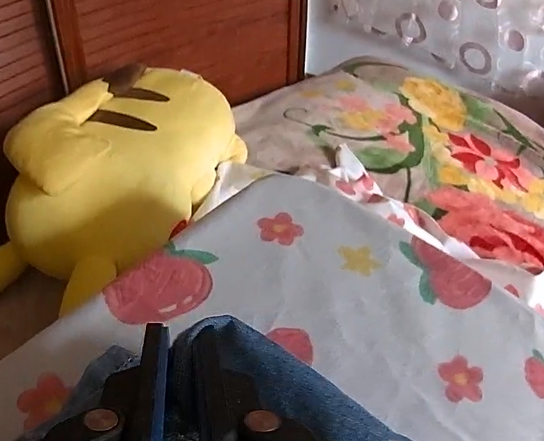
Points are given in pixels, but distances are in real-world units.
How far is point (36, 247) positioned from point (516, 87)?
1893 mm

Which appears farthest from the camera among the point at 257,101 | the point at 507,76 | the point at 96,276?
the point at 507,76

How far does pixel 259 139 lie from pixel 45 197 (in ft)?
1.655

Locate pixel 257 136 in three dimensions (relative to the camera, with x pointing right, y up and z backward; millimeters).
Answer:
(-27, 174, -894)

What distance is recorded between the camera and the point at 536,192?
0.921 meters

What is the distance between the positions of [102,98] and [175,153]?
0.150m

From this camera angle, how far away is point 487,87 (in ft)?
5.584

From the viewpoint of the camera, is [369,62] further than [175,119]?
Yes

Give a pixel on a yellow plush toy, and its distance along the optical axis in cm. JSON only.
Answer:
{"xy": [106, 201], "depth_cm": 49.7}

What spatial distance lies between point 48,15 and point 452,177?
87.2cm

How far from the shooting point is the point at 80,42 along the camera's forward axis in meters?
0.614

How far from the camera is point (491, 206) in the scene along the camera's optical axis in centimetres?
86.9

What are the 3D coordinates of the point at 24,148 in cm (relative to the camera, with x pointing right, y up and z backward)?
(-31.9, 9.8, -49.2)

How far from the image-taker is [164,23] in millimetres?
749

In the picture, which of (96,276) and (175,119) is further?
(175,119)

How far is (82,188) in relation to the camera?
0.484 metres

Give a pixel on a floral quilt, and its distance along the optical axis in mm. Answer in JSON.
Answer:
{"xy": [528, 208], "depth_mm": 881}

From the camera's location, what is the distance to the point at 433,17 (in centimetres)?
168.6

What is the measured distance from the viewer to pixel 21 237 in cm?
47.6
